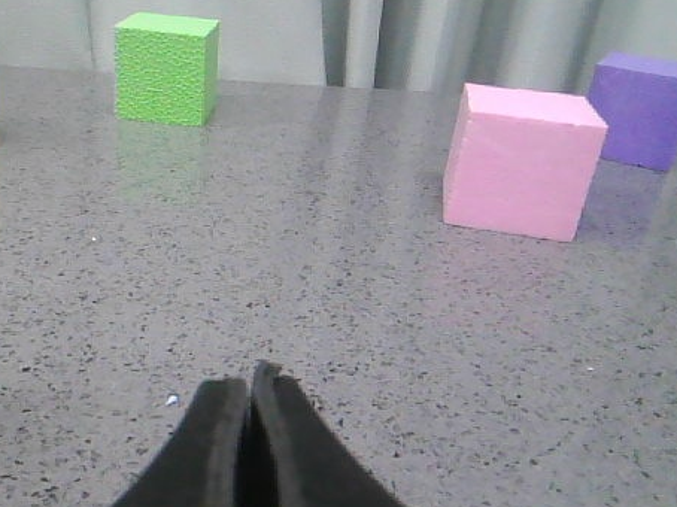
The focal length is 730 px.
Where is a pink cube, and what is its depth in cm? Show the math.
Location: (525, 146)
Edge pixels: (513, 233), (534, 92)
Span in the image = √((534 − 513)² + (233 − 92)²) = 143 px
True span ≈ 7.5 cm
Depth = focal length × true span / span in the image = 730 × 7.5 / 143 = 38.3 cm
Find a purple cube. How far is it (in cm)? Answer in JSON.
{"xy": [641, 94], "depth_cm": 46.7}
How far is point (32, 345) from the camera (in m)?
0.254
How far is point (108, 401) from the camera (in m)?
0.229
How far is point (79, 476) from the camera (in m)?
0.201
